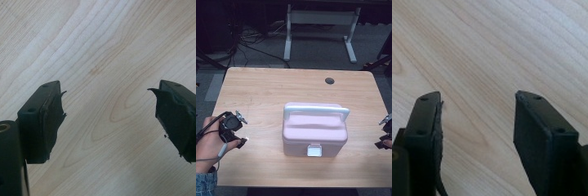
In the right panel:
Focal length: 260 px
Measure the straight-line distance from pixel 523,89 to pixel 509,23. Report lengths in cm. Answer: 4.8cm
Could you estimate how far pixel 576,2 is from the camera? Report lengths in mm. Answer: 190mm
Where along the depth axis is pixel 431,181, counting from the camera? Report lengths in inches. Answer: 2.9in
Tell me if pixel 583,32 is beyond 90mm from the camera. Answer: yes
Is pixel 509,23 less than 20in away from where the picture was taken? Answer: yes
